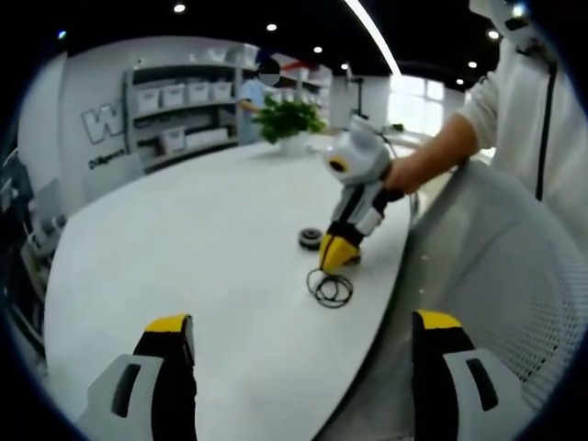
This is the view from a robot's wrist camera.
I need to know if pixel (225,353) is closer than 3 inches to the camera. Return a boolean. False
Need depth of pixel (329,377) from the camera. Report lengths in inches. 5.6
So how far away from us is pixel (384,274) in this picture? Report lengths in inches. 10.2
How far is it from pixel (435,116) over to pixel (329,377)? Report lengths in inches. 209.0
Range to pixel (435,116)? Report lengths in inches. 129.9
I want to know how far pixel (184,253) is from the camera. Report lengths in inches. 11.6
